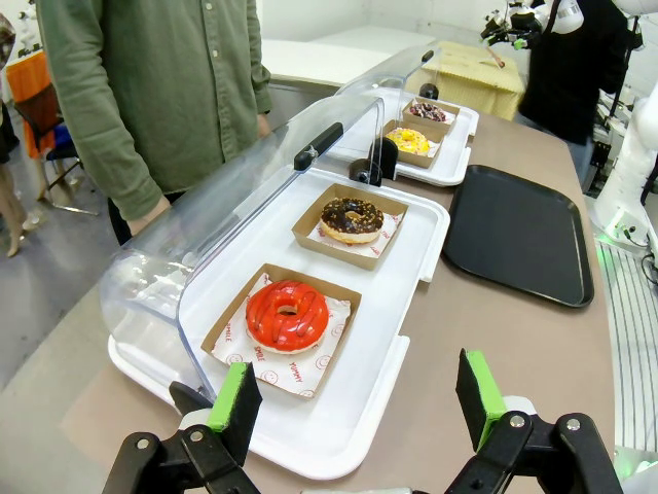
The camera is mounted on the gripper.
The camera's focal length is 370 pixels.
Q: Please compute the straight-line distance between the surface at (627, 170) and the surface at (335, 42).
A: About 156.3 cm
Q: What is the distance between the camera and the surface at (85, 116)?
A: About 41.1 cm
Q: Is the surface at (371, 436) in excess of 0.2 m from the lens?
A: Yep
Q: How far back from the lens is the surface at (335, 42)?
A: About 173.1 cm
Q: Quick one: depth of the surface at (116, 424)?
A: About 32.5 cm
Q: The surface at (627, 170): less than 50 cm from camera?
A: Nope
